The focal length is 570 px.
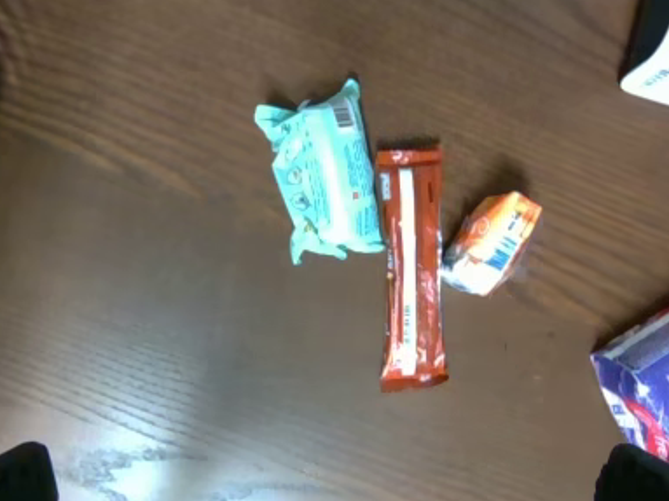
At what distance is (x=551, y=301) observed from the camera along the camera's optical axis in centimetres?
45.3

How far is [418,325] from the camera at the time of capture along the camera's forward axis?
16.51 inches

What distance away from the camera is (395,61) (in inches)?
17.13

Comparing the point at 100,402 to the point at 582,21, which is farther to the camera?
the point at 582,21

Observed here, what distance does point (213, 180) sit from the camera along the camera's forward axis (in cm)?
41.8

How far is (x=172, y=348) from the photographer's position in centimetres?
41.6

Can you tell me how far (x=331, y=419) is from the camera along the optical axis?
0.431 m

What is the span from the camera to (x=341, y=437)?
433mm

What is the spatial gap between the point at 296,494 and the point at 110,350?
0.585ft

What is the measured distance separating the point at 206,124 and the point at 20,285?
17.8cm

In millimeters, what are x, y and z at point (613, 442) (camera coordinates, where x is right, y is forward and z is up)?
(229, 460, -158)

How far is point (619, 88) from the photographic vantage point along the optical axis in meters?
0.458

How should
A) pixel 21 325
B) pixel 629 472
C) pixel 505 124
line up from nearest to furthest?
pixel 629 472, pixel 21 325, pixel 505 124

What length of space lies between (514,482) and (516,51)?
341 millimetres

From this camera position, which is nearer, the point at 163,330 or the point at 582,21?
the point at 163,330

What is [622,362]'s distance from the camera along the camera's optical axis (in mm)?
419

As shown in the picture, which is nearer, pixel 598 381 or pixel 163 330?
pixel 163 330

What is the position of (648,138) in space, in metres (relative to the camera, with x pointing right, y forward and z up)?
(0.252, 0.462, 0.089)

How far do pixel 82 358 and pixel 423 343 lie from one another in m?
0.251

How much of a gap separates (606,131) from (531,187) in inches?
3.02

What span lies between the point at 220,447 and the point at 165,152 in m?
0.224

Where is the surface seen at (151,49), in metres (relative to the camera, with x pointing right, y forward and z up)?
(-0.133, 0.412, 0.145)

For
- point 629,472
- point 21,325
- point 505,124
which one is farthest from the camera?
point 505,124
